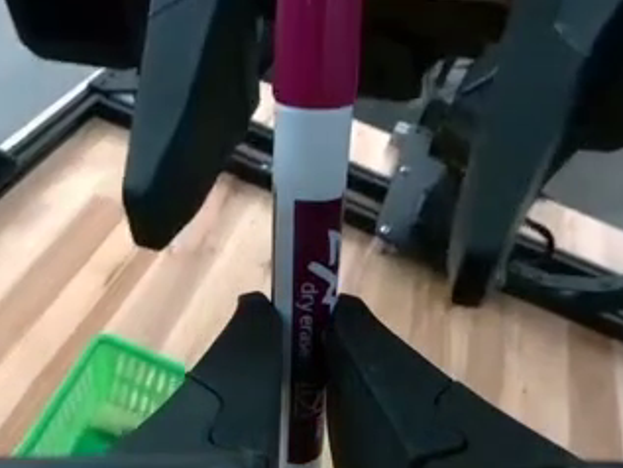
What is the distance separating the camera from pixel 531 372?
552 mm

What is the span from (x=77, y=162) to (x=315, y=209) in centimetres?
53.4

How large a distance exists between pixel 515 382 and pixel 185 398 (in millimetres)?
515

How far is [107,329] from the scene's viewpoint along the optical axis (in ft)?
1.493

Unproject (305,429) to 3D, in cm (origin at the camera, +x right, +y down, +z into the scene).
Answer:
(-0.1, 3.0, 9.8)

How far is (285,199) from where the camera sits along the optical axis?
88mm

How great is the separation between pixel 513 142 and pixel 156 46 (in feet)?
0.175

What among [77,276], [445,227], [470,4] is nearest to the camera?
[470,4]

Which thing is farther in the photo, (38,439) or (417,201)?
(417,201)

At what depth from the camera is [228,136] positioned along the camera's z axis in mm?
113

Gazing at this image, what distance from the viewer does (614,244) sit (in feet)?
2.381

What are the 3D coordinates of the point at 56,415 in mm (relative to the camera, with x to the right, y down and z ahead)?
(-143, 101, 344)

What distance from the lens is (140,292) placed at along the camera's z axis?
0.490m

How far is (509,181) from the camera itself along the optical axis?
8.1 cm

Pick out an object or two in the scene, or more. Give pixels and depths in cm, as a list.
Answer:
- magenta marker (311, 158): 8.5 cm

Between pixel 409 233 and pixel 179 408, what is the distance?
0.548 metres

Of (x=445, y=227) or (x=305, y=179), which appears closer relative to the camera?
(x=305, y=179)

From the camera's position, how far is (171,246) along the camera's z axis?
1.752 ft
